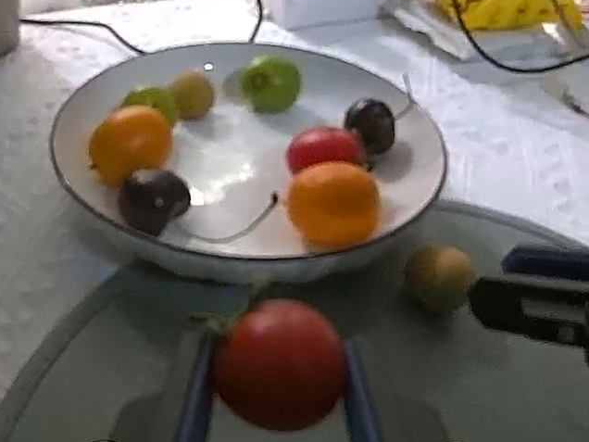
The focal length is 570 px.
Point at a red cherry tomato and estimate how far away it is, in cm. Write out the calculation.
Location: (278, 361)
Opposite edges: (234, 415), (329, 320)
Span in the image = sqrt((329 - 234)^2 + (415 - 320)^2) = 134 px
Physical span: about 2.7 cm
Depth = focal length * physical span / span in the image = 570 * 2.7 / 134 = 11.5 cm
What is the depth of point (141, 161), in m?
0.236
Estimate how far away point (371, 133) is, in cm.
26.7
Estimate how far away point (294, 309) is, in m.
0.114
